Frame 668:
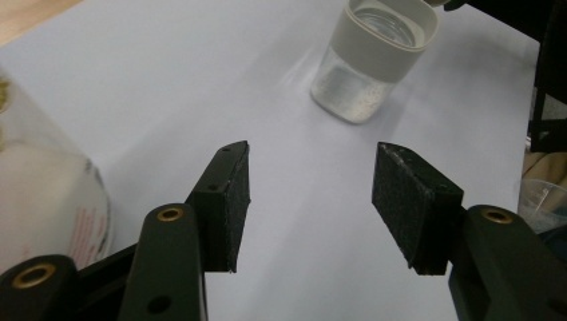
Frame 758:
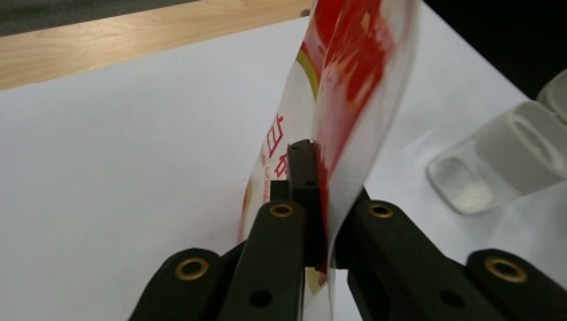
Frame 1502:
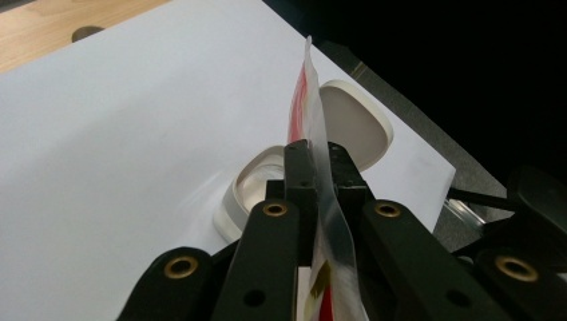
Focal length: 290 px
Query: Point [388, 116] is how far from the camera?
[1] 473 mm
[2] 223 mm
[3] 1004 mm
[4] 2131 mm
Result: 1
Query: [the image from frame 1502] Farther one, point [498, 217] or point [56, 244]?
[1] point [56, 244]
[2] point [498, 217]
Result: 2
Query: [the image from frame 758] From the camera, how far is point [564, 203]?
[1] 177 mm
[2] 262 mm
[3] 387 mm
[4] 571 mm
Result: 3
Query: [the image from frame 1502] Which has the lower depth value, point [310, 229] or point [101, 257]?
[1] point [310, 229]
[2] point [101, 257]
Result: 1
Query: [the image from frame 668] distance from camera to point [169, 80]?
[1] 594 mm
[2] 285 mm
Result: 2
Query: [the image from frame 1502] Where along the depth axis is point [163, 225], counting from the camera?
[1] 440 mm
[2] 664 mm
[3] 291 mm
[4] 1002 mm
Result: 3
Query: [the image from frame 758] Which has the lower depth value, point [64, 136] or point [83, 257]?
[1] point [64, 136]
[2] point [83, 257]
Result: 2
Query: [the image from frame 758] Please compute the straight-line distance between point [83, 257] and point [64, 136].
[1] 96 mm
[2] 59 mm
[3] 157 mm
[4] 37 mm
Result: 1
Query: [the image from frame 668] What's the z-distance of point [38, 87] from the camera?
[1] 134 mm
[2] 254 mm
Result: 2
